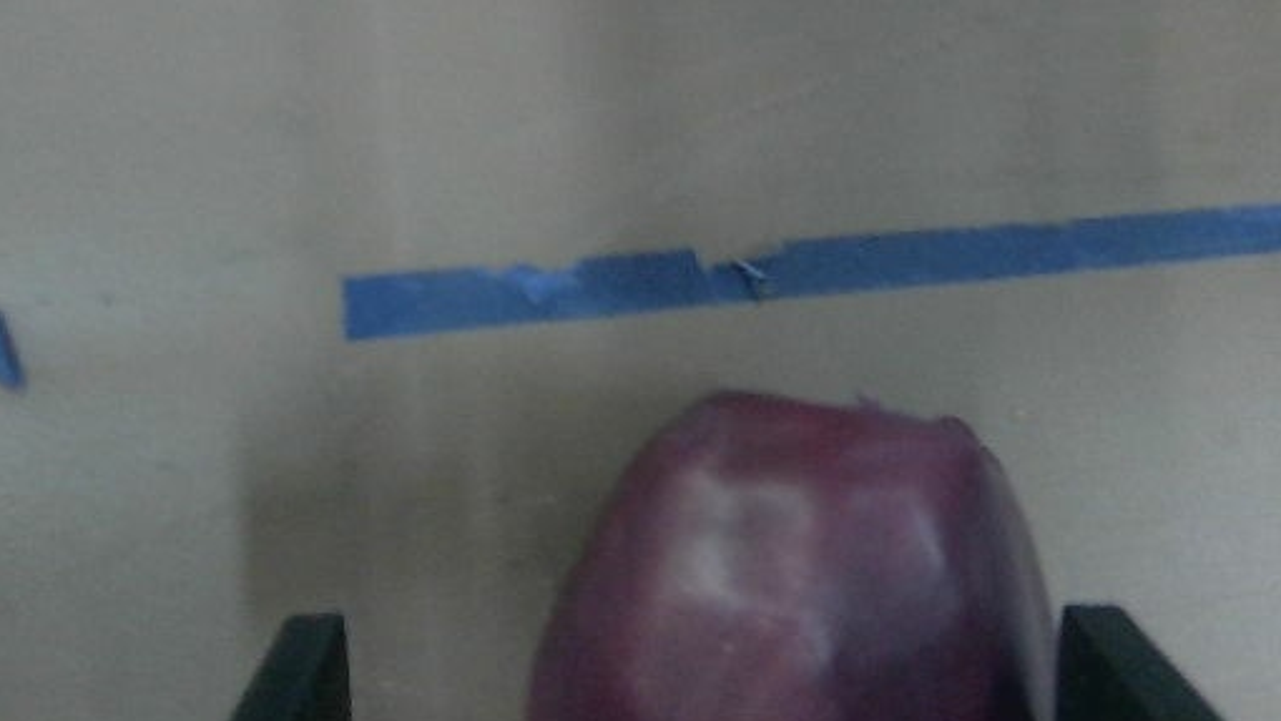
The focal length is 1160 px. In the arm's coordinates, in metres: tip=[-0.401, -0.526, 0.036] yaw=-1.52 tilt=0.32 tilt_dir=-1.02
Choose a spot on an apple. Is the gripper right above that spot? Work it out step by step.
Apple: at (799, 616)
Spot straight below the gripper: (695, 635)
Error right in the image ~ 0.012 m
Error up in the image ~ 0.004 m
Image right, in the arm's axes = (cos(yaw), sin(yaw)) = (cos(-1.52), sin(-1.52)) = (0.051, -0.999)
Image up, in the arm's axes = (-sin(yaw), cos(yaw)) = (0.999, 0.051)
Move = error right * image right + error up * image up = 0.012 * (0.051, -0.999) + 0.004 * (0.999, 0.051) = (0.005, -0.012) m
Goal = tip + move = (-0.401, -0.526) + (0.005, -0.012) = (-0.396, -0.538) m
Distance to move = sqrt(0.005**2 + (-0.012)**2) = 0.013 m
Lined up (within 0.02 m)? 0.013 < 0.02, so yes
